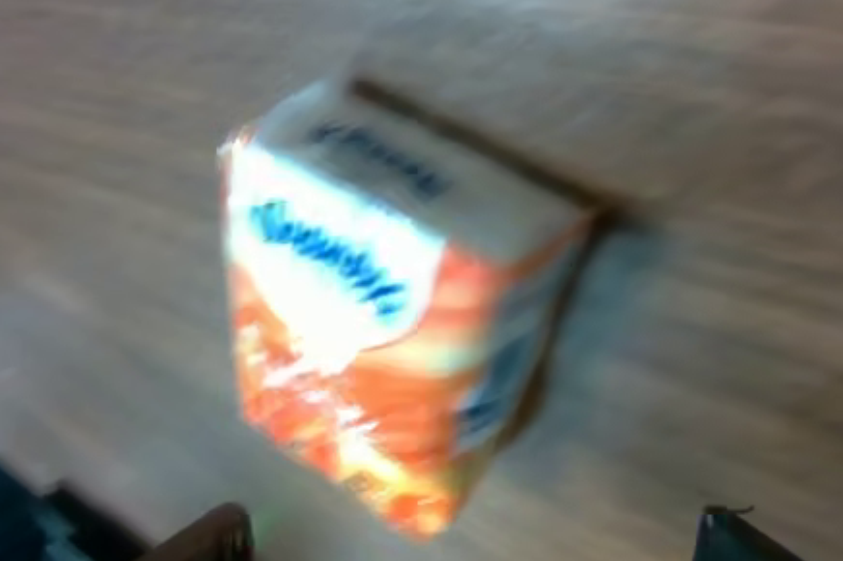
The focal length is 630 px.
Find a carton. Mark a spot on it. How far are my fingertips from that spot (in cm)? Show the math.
Where the fingertips would meet: pixel (472, 534), depth ~ 9.5 cm
Carton: pixel (393, 353), depth ~ 9.3 cm
Ahead = object depth - fingertip depth = 9.3 - 9.5 = -0.2 cm
Right of the fingertips ~ -1.2 cm
Down from the fingertips ~ -2.8 cm
Distance = sqrt(ahead**2 + right**2 + down**2) = sqrt((-0.2)**2 + (-1.2)**2 + (-2.8)**2) = 3.1 cm
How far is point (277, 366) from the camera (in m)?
0.112
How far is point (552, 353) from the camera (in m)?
0.116
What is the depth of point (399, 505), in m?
0.121
